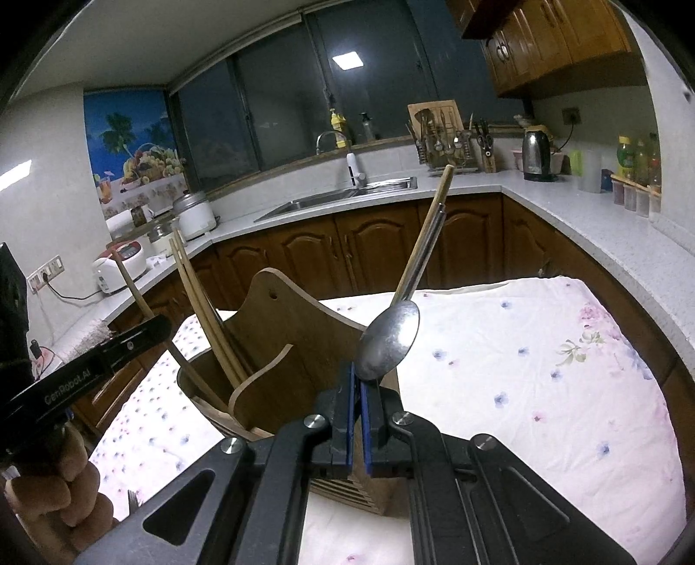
Measured from the camera, the surface at (x=502, y=101) sits behind the wooden holder seen at (x=296, y=348) by 0.979 m.
Measured from the camera, the dotted cloth seen at (x=543, y=374) sits behind the metal spoon seen at (x=389, y=339) by 0.130 m.
Measured from the camera, the surface at (x=251, y=268) sits behind the surface at (x=168, y=453) by 1.088 m.
Measured from the camera, the surface at (x=342, y=167) sits behind the surface at (x=530, y=215) by 0.828 m.
